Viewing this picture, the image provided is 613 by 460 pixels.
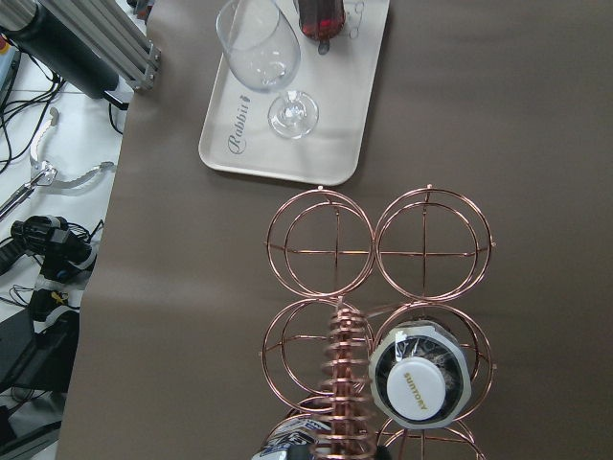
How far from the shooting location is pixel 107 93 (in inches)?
27.90

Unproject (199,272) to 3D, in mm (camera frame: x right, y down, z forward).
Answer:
(-140, 52, 583)

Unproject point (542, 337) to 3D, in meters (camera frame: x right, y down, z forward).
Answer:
(0.263, 0.118, 0.497)

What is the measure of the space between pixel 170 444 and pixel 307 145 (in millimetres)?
420

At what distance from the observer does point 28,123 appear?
30.54 inches

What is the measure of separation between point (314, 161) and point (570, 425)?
0.418m

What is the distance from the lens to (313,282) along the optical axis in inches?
21.80

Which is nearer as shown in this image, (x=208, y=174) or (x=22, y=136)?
(x=208, y=174)

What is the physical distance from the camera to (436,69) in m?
0.551

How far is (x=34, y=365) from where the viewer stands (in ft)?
1.838

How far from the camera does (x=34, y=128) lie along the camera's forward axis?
2.530 feet

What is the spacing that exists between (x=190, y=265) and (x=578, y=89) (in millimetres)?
519

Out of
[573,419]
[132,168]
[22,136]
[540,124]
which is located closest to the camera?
[573,419]

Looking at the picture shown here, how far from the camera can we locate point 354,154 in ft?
1.835

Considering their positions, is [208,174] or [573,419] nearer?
[573,419]

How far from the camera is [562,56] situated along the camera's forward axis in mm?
523

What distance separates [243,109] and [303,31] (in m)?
0.126

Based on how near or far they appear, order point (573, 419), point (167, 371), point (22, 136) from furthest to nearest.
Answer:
1. point (22, 136)
2. point (167, 371)
3. point (573, 419)

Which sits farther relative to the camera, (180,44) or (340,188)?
(180,44)

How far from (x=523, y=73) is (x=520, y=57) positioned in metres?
0.021

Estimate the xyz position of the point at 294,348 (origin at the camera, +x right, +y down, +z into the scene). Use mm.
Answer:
(-15, 143, 550)

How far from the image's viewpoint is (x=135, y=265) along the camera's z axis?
600 millimetres

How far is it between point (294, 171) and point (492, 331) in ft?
0.999
